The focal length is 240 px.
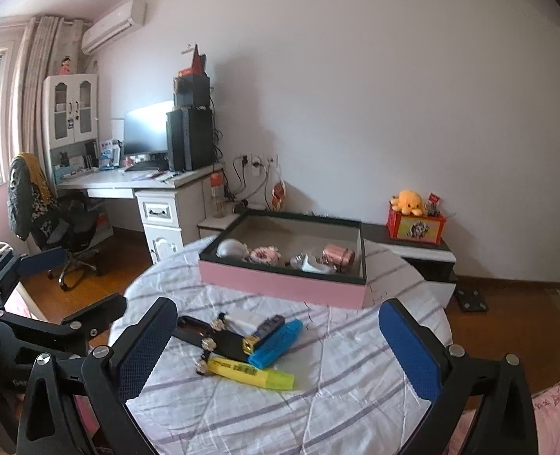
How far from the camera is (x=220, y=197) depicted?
135.9cm

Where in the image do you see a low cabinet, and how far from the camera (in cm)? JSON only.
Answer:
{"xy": [418, 253], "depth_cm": 110.3}

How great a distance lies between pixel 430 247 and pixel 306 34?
1444 mm

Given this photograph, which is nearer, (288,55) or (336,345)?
(336,345)

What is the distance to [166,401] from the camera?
193mm

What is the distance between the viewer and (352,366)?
25.0 centimetres

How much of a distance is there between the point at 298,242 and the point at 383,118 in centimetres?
109.3

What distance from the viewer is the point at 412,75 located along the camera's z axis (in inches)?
41.50

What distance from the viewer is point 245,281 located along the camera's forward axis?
384mm

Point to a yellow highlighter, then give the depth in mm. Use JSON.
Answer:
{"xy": [252, 372], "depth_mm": 234}

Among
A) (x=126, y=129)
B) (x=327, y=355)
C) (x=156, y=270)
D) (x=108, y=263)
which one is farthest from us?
(x=108, y=263)

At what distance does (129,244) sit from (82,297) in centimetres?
79.7

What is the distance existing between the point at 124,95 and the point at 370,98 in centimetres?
194.2

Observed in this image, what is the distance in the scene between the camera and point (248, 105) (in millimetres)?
1368

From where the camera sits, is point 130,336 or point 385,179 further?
point 385,179

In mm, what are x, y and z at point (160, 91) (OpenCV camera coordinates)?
(-902, -1044, 1460)

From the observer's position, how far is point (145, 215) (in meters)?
1.202

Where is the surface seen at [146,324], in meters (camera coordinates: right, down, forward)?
(-0.052, 0.038, 0.078)

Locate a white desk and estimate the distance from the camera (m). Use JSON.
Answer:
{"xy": [132, 183], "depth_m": 1.151}

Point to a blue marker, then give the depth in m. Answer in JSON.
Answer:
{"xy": [277, 343], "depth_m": 0.270}

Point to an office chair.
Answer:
(58,234)

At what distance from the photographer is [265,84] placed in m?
1.296
